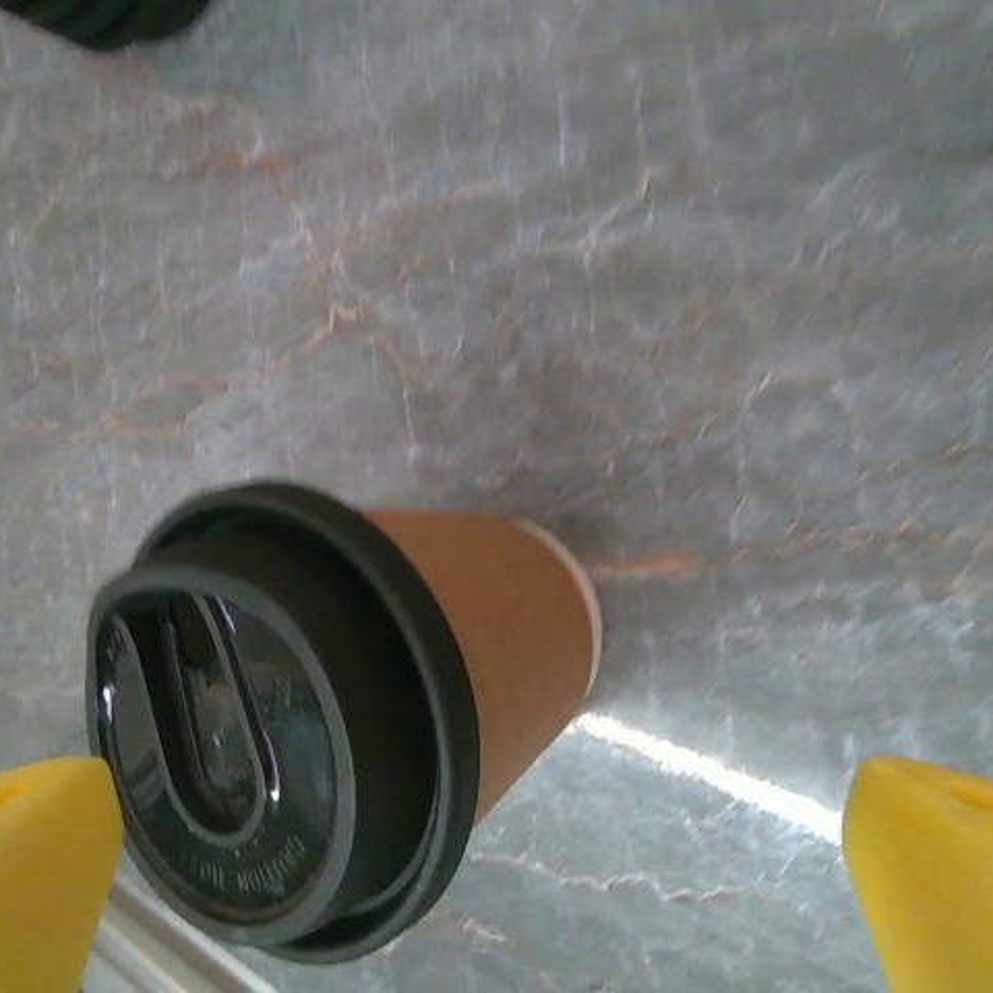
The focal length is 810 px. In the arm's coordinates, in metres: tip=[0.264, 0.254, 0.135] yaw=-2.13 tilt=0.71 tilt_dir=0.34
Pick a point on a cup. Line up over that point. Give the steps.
Cup: pixel (501, 621)
Where the gripper would land: (756, 621)
Error right in the picture: about -0.032 m
Error up in the picture: about 0.007 m
Picture right, in the arm's axes = (cos(yaw), sin(yaw)) = (cos(-2.13), sin(-2.13)) = (-0.531, -0.848)
Picture up, in the arm's axes = (-sin(yaw), cos(yaw)) = (0.848, -0.531)
Move = error right * picture right + error up * picture up = -0.032 * (-0.531, -0.848) + 0.007 * (0.848, -0.531) = (0.023, 0.023) m
Target = tip + move = (0.264, 0.254) + (0.023, 0.023) = (0.287, 0.277) m
Length of the move = sqrt(0.023^2 + 0.023^2) = 0.033 m
Lined up already (within 0.02 m)? 0.033 >= 0.02, so no
